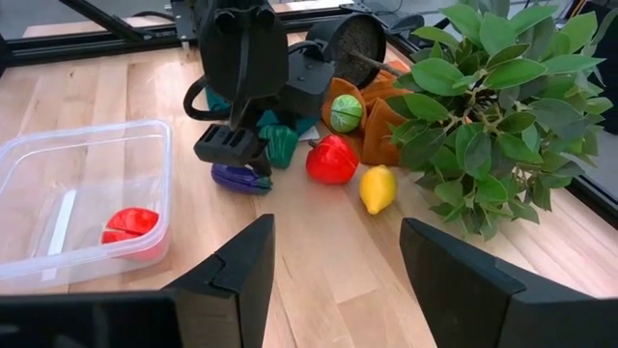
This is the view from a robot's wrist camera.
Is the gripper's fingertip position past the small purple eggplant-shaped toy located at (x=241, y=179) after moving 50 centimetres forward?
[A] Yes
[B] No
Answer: [A]
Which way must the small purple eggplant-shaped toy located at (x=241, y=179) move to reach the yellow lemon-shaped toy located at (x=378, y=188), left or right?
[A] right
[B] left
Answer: [A]
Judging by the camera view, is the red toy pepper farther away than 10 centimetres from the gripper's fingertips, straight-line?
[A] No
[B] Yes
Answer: [B]
